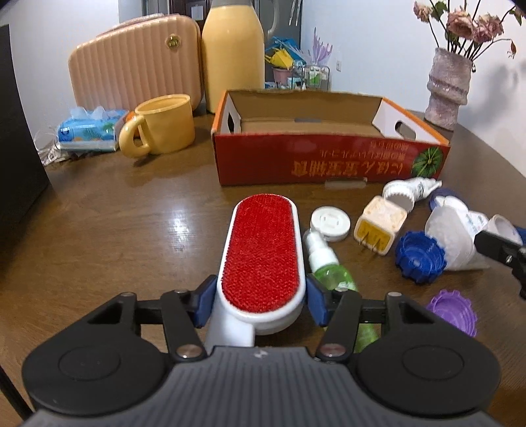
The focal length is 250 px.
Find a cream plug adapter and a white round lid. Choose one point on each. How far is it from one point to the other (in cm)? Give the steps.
Cream plug adapter: at (379, 228), depth ≈ 20.4 cm
White round lid: at (330, 222), depth ≈ 23.7 cm
Offset across the image ≈ 3.8 cm
Depth offset = 23.7 - 20.4 = 3.3 cm
Distance = sqrt(offset across the image^2 + depth offset^2) = sqrt(3.8^2 + 3.3^2) = 5.0 cm
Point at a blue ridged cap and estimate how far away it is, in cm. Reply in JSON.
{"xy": [419, 256], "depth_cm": 20.4}
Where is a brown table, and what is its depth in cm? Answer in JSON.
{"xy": [131, 230], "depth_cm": 24.4}
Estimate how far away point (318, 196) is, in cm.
28.5
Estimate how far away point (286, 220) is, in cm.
18.2
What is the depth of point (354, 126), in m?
0.461
